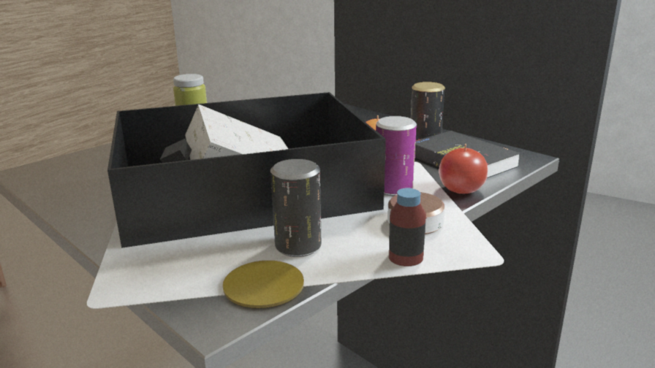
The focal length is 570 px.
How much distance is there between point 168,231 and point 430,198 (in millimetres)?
391

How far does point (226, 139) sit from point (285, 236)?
0.670 feet

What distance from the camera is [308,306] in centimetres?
70.1

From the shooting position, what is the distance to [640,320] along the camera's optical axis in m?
2.156

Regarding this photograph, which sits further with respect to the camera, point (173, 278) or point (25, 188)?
point (25, 188)

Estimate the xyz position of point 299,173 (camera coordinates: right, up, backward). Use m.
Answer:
(-0.036, 0.014, -0.744)

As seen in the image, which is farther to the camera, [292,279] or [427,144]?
[427,144]

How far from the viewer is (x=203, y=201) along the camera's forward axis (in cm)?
82.5

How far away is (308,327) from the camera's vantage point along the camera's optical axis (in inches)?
84.52

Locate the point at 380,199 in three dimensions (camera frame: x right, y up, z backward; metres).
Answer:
(0.084, -0.025, -0.909)

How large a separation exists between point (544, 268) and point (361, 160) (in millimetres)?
714

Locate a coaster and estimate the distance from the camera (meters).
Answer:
(263, 284), 0.720 meters

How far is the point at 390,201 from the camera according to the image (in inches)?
34.08

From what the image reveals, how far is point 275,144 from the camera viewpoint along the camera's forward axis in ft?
3.293

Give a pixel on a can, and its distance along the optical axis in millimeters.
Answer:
[296,207], 752 millimeters

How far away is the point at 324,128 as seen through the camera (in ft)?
3.796

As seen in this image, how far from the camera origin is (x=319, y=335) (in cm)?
210.3

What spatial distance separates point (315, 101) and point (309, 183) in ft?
1.367
